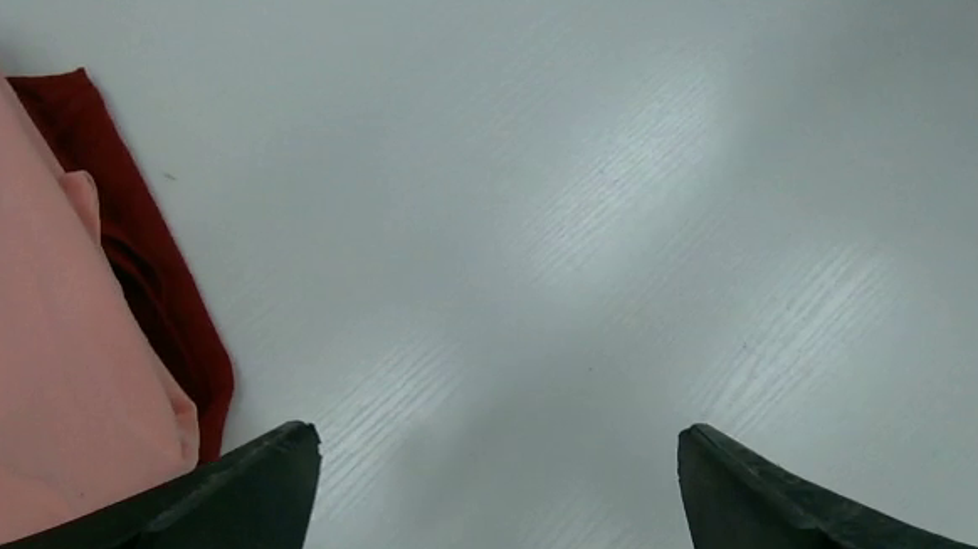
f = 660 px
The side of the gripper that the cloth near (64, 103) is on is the left.
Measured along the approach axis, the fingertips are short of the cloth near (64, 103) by 209 mm.
